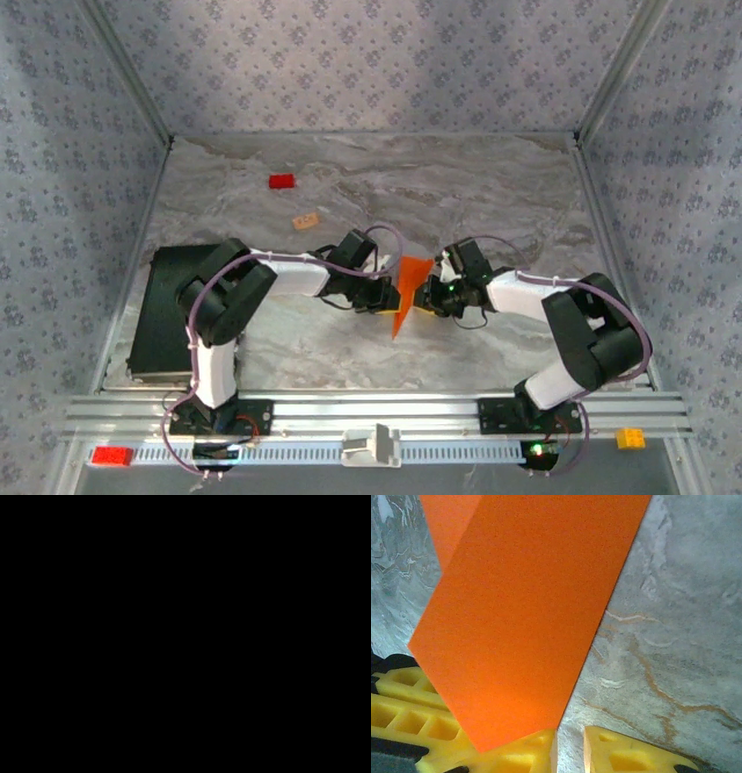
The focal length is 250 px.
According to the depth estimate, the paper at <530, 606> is 2.9 inches from the camera.
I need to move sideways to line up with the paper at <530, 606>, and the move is 0.5 inches to the left.
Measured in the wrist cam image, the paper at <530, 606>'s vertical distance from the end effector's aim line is 2.0 inches up.
